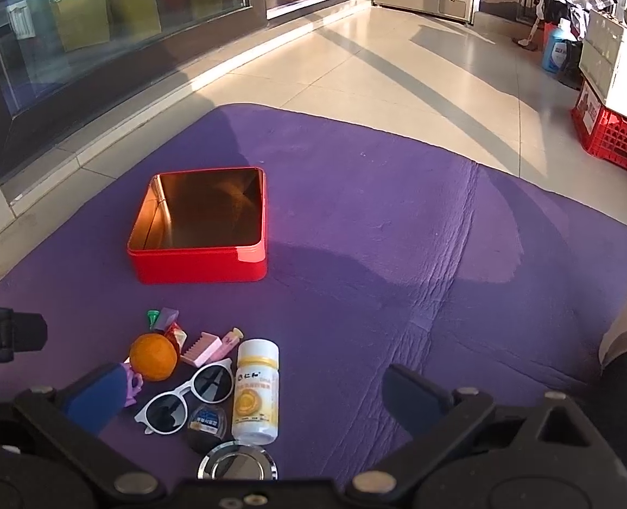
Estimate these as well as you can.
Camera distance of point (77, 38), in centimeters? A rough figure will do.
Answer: Its depth is about 77 cm.
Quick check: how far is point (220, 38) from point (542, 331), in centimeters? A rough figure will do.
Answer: 119 cm
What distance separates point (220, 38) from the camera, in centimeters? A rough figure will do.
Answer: Point (220, 38) sits about 115 cm away.
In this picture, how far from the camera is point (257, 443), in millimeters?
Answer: I'd estimate 355 mm.
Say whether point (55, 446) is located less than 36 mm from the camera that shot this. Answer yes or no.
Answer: no
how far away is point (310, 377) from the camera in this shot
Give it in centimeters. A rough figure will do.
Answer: Point (310, 377) sits about 43 cm away.
